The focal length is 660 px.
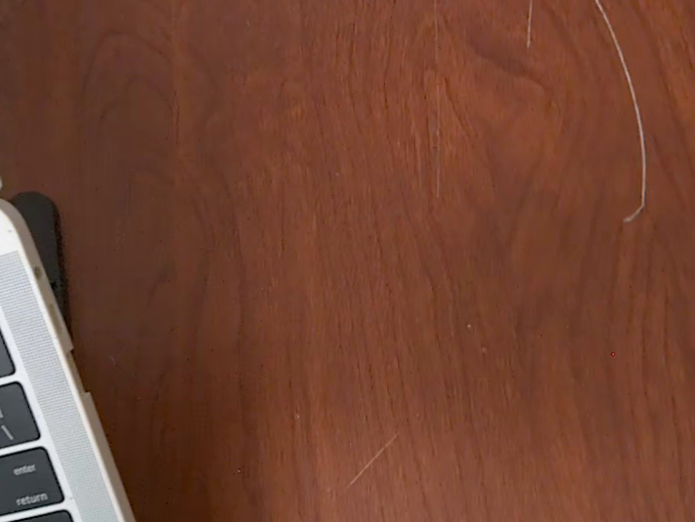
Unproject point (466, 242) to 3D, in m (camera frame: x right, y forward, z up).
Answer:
(0.048, 0.263, 0.007)

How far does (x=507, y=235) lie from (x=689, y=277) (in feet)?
0.222

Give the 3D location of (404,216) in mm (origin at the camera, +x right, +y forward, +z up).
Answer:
(24, 272, 18)

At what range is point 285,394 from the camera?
26.6 centimetres

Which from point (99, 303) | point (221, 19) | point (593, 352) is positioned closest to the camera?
point (593, 352)

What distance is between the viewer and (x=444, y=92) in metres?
0.282

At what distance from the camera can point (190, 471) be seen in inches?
10.55

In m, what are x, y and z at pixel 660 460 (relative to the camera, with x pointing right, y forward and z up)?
(0.109, 0.225, -0.064)

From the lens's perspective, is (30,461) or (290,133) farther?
(290,133)

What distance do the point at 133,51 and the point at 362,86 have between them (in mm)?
123

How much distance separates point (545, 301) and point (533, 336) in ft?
0.044

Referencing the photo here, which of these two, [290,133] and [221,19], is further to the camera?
[221,19]

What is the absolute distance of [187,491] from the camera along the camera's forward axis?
0.874 ft

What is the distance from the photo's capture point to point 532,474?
0.235m

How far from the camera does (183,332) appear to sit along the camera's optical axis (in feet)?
0.936

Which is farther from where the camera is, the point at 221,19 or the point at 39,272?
the point at 221,19

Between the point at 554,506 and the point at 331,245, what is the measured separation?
12.7 centimetres

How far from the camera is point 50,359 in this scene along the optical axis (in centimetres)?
19.0

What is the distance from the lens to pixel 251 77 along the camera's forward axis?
31.0 centimetres

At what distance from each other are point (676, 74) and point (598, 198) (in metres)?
0.058

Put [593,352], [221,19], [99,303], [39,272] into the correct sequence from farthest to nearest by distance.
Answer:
1. [221,19]
2. [99,303]
3. [593,352]
4. [39,272]

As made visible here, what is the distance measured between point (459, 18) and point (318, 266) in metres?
0.121

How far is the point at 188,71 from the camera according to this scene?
32.0 cm
